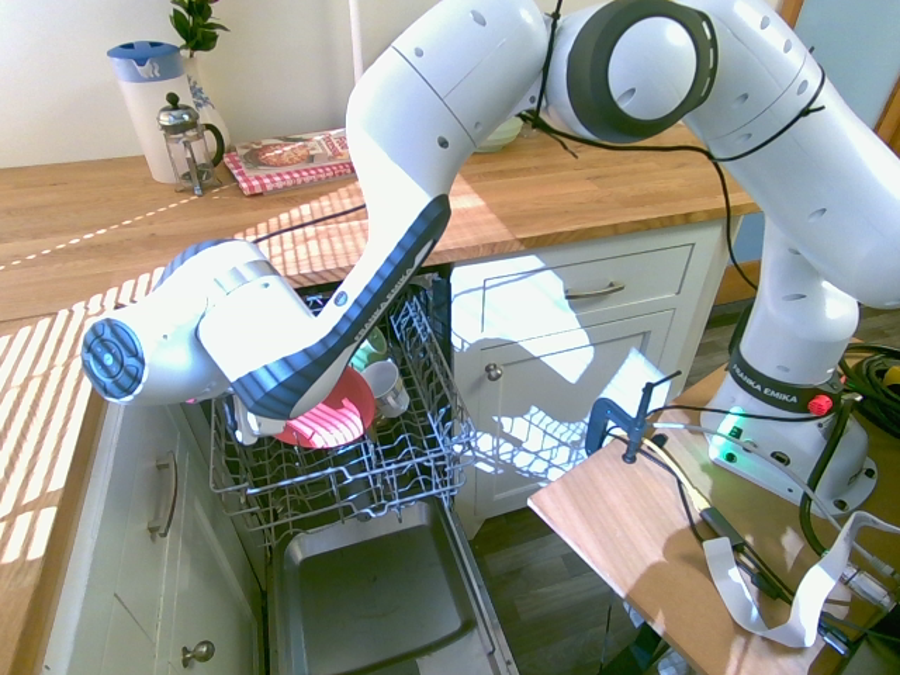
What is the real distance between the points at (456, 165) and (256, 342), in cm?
22.4
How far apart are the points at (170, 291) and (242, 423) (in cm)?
20.6
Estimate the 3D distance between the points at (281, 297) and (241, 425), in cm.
20.8
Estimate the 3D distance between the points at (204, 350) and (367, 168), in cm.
23.6
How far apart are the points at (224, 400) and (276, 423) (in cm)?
8.6
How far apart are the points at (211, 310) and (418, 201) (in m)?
0.207
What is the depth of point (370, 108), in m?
0.419
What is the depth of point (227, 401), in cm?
61.2
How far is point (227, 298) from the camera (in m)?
0.478
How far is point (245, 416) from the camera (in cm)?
62.6
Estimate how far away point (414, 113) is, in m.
0.411
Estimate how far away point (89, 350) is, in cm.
46.5
